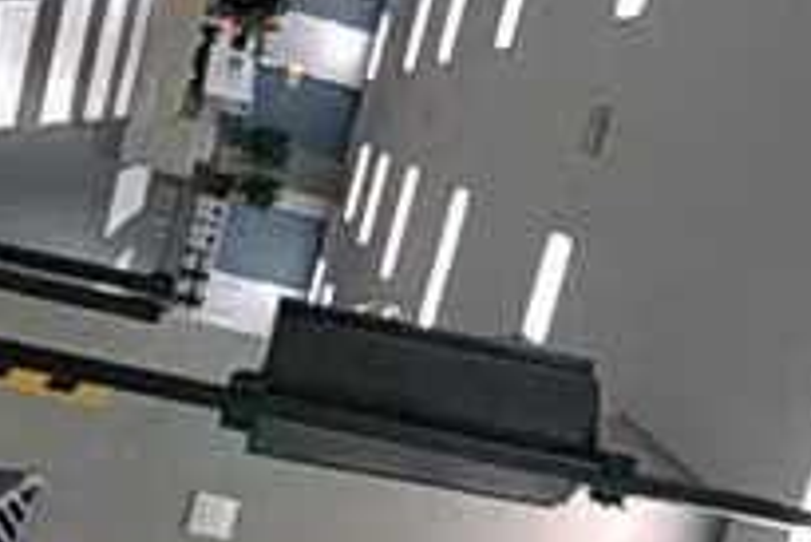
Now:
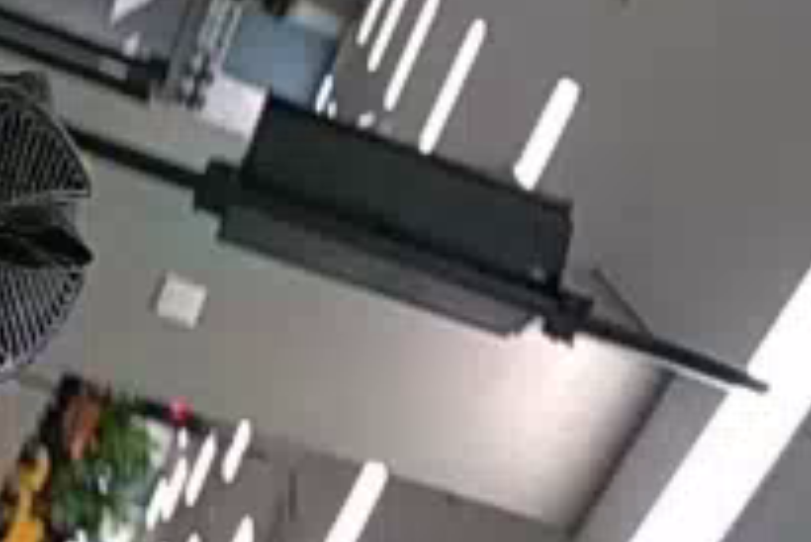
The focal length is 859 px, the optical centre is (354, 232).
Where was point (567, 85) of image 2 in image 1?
[559, 239]
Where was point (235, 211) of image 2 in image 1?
[261, 421]
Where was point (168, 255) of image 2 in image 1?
[196, 474]
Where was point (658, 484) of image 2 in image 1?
out of view
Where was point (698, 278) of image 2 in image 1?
[730, 414]
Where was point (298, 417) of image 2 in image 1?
out of view
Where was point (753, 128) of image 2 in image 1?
[750, 257]
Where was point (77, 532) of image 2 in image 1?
out of view
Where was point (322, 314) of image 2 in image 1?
[358, 509]
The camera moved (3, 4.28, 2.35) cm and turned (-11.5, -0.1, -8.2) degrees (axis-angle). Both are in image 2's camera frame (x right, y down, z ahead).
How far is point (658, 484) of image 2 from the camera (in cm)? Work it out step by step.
Match in image 1: out of view, so can't triangulate
Estimated depth ≈ 254.9 cm
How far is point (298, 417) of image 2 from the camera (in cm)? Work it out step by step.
Match in image 1: out of view, so can't triangulate
Estimated depth ≈ 260.1 cm
